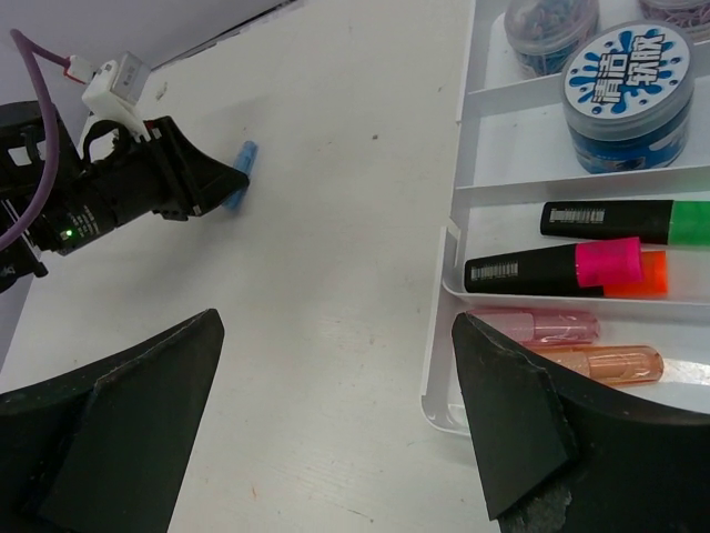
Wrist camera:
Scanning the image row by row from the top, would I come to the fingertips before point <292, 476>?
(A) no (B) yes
(B)

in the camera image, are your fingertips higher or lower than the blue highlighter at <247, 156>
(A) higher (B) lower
(B)

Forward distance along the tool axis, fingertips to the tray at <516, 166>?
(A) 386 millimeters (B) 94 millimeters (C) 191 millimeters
(C)

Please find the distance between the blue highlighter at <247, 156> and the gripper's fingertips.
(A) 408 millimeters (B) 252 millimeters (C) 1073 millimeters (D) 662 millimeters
(A)

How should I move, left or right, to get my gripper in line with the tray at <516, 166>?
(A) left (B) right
(B)

